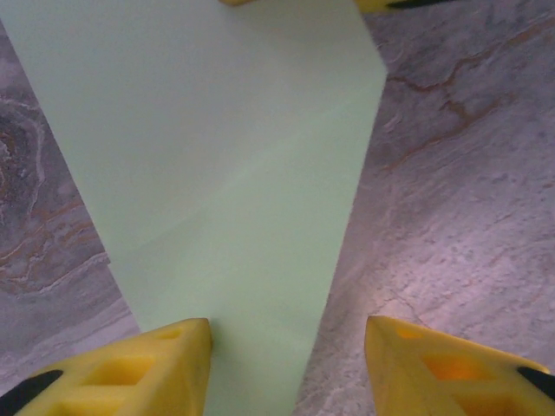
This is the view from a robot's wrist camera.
- Is 30mm more than the distance from the fingertips to the paper located at (218, 173)?
[A] Yes
[B] No
- [B] No
